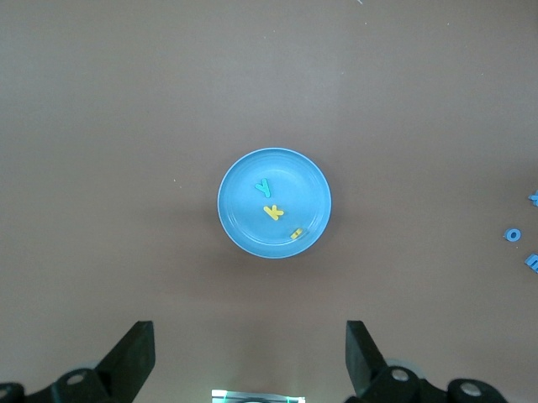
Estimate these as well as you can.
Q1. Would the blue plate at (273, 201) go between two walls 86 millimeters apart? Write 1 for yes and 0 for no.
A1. 0

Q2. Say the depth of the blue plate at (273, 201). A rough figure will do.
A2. 23 inches.

